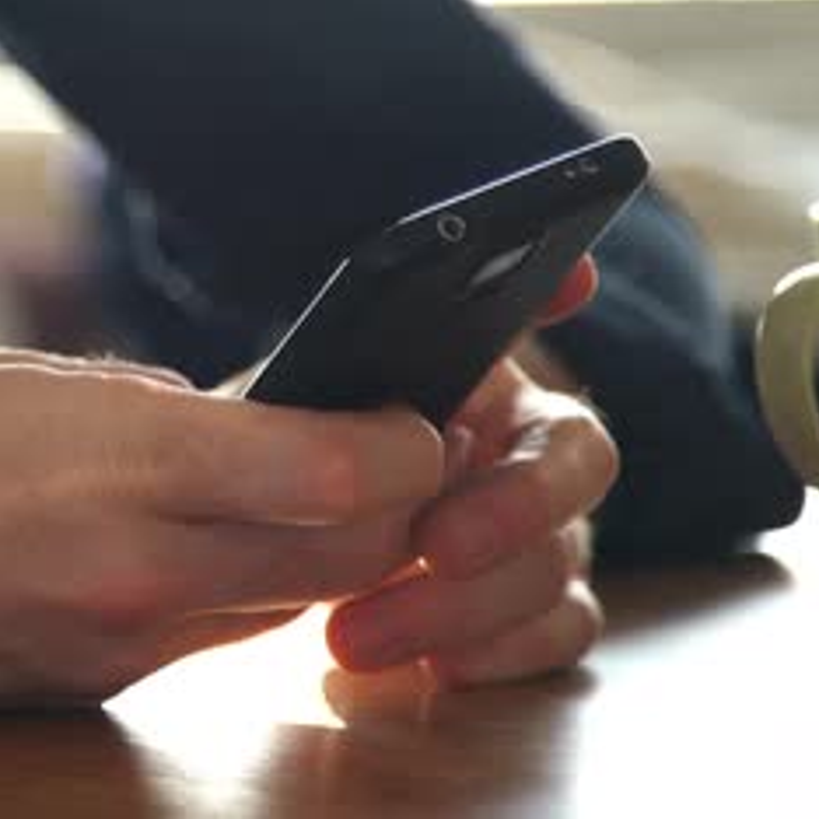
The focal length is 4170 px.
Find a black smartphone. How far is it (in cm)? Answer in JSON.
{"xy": [449, 288], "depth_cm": 93.4}
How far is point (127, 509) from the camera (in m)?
0.970
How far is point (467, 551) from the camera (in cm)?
104.6
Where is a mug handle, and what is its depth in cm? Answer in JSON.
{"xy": [799, 390], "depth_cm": 101.6}
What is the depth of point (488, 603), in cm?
102.6
